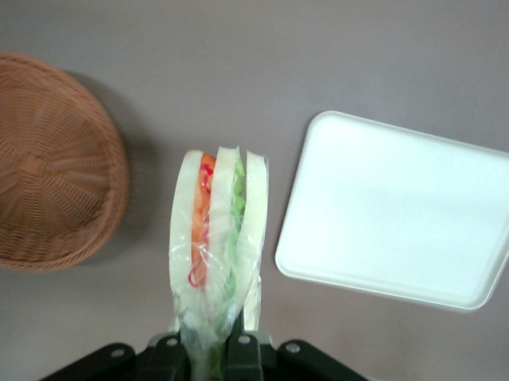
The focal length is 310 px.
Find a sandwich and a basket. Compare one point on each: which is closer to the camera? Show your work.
Sandwich: pixel (219, 231), depth: about 13.1 cm
Basket: pixel (48, 163), depth: about 44.1 cm
Compare the depths: 13.1 < 44.1
Answer: sandwich
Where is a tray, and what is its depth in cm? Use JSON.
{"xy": [398, 211], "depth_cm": 48.9}
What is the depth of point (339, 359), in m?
0.550
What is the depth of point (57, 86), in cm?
39.1
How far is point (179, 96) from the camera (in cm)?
44.2
